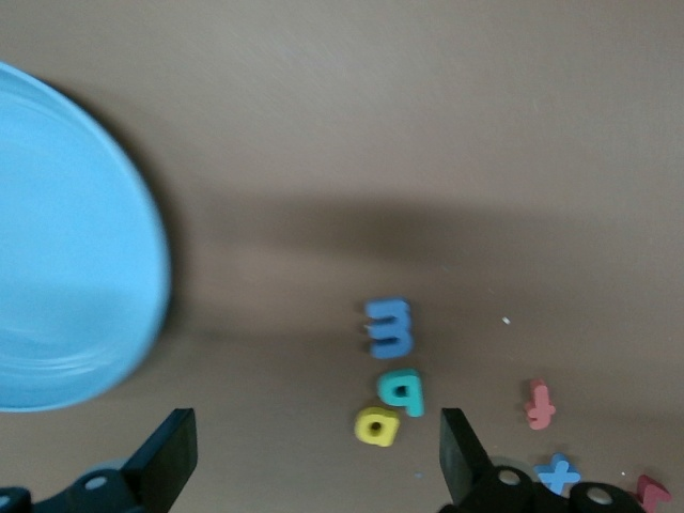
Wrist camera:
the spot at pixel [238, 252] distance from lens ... 24.6cm.
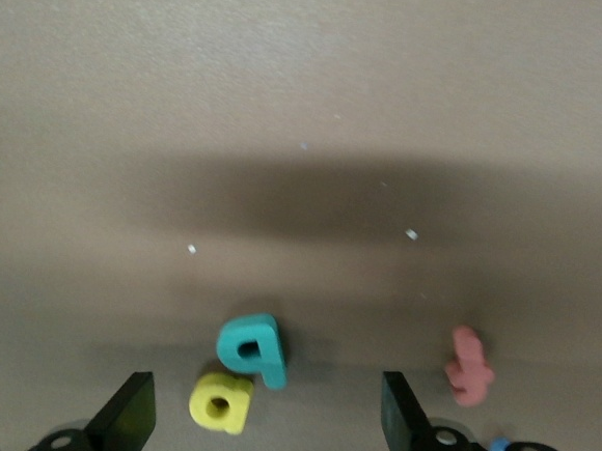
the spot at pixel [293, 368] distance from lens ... 17.4cm.
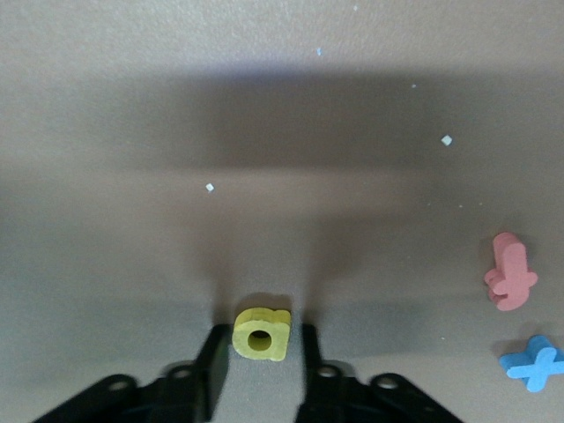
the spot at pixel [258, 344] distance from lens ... 15.4cm.
